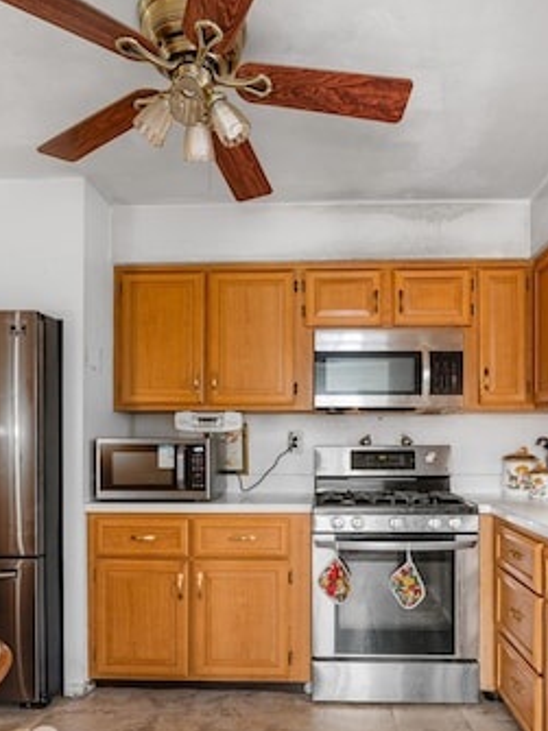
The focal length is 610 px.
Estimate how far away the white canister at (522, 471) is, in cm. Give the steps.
Edge pixels: (521, 446), (521, 496)
Real size ≈ 26.1 cm
Apparent size = 496 − 446 = 50 px
Distance from the camera = focal length × real size ÷ apparent size = 610 × 26.1 ÷ 50 = 318.4 cm
